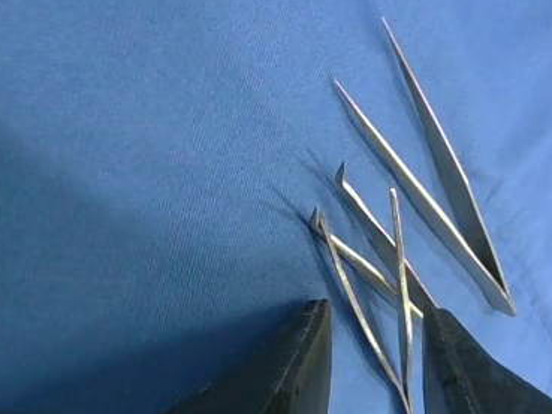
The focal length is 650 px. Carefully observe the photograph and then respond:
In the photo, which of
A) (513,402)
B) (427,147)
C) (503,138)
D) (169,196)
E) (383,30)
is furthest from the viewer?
(503,138)

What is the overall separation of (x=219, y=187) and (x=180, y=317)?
25 mm

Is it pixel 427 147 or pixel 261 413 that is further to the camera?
pixel 427 147

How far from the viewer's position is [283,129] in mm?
127

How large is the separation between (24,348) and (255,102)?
5.5 centimetres

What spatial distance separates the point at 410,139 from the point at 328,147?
31 mm

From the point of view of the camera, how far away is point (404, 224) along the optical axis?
0.551ft

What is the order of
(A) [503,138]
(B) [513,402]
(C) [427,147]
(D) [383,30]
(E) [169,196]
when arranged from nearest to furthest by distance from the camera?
(B) [513,402], (E) [169,196], (D) [383,30], (C) [427,147], (A) [503,138]

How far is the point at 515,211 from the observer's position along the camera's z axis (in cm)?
21.7

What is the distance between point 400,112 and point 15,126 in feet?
0.295

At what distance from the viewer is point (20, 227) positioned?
9.5 centimetres

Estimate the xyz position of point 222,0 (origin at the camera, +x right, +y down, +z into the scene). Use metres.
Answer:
(-0.008, -0.033, 0.109)

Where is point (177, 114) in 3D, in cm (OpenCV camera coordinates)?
(-1.5, -1.5, 10.9)

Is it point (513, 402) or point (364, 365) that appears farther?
point (364, 365)

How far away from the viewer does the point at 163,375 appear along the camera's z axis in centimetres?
12.1

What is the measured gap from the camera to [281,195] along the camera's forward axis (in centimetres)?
13.1

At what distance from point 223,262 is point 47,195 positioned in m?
0.038

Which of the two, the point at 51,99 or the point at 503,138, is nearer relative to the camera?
the point at 51,99

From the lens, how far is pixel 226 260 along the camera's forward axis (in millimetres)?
125

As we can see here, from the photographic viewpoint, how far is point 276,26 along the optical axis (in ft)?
0.390

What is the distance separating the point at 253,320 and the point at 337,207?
1.24 inches

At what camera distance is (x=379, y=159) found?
153 mm

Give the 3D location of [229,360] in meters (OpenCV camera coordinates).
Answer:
(-0.009, 0.031, 0.133)
